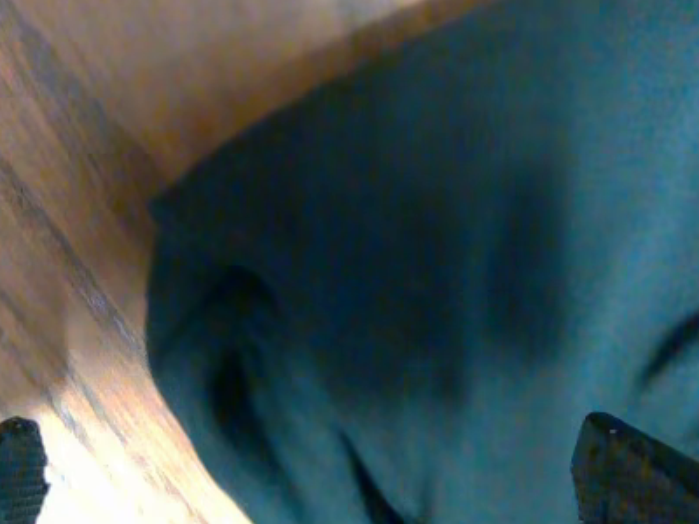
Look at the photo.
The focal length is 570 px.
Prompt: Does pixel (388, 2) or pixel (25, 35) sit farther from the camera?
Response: Pixel (388, 2)

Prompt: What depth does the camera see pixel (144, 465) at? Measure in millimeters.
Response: About 125 mm

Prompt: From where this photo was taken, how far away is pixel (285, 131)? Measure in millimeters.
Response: About 121 mm

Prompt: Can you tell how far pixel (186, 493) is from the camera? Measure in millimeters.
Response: About 134 mm

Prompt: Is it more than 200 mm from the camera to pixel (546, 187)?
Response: No

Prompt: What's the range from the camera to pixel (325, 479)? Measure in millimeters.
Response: About 137 mm

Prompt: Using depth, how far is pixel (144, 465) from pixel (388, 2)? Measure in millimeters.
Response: About 121 mm

